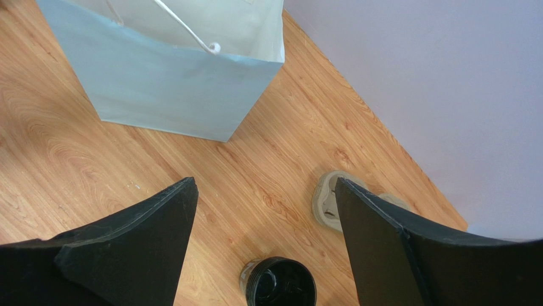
Looking down the gripper's axis, how far ahead of the tips is the cup at column 278, row 284? -> About 3.2 cm
The cup at column 278, row 284, relative to the gripper: left side or right side? -> Right
How far away along the pointing direction is the bag at column 172, row 89 from the gripper fingertips? -> About 17.8 cm
Is the bag at column 172, row 89 right of the gripper or left of it? -> Left
